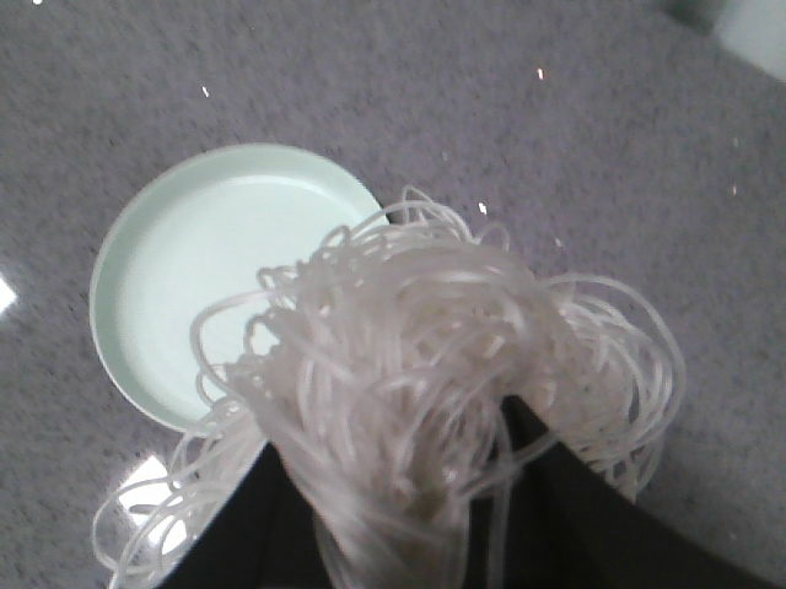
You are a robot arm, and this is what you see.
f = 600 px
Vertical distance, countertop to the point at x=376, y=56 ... 0 cm
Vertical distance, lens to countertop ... 35 cm
